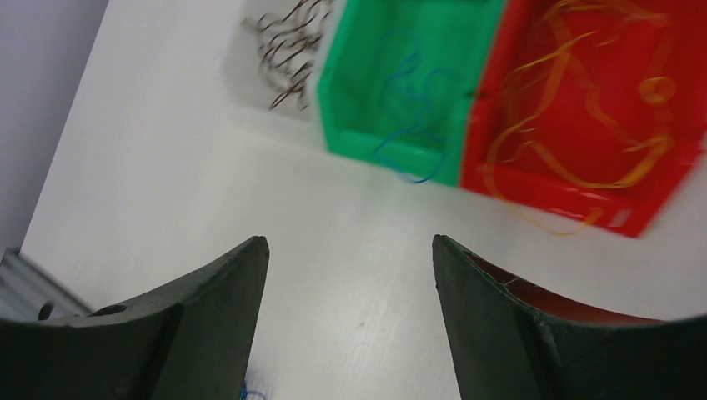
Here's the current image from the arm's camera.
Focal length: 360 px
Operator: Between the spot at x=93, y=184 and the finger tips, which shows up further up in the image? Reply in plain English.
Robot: The spot at x=93, y=184 is further up in the image.
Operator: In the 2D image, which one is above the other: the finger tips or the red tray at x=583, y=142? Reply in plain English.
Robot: In the 2D image, the red tray at x=583, y=142 is above the finger tips.
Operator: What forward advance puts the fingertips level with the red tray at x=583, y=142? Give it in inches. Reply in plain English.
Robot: The fingertips would come level with the red tray at x=583, y=142 after a forward move of 5 inches.
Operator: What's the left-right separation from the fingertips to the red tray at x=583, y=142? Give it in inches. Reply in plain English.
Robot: The sideways correction needed to align the end effector with the red tray at x=583, y=142 is 7 inches right.
